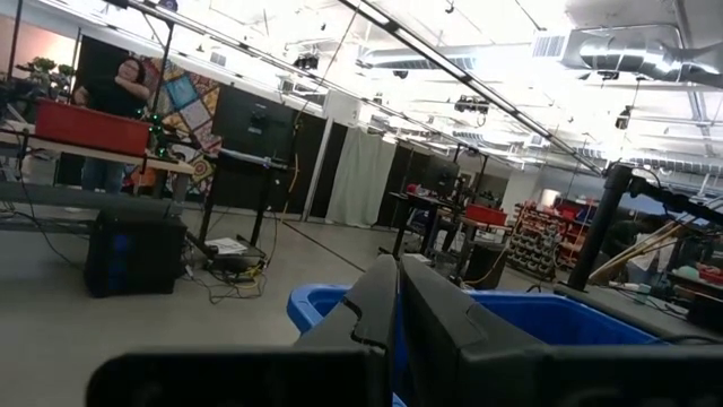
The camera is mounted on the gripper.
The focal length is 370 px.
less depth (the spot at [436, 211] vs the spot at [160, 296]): spot at [160, 296]
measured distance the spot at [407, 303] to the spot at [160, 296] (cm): 284
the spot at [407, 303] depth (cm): 9
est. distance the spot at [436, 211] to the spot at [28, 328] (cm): 421
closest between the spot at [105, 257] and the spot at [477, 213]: spot at [105, 257]
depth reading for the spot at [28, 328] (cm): 183
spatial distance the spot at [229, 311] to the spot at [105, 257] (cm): 85
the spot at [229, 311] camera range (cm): 257
